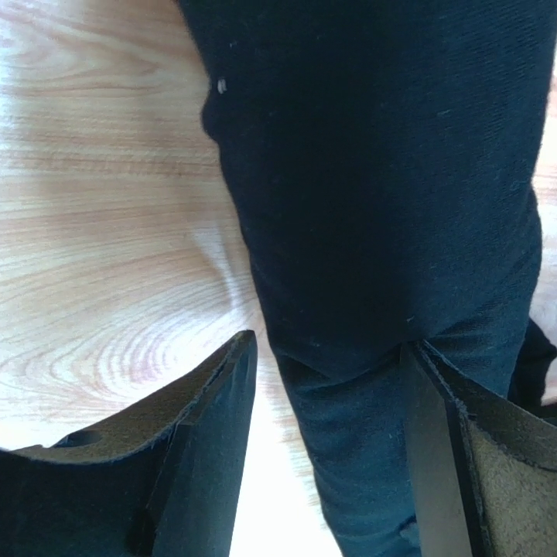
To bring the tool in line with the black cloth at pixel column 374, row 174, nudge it right.
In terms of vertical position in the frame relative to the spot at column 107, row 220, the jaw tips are further down.
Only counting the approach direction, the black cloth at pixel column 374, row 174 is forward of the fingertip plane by 14 mm.
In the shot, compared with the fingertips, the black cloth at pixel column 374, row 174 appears higher.
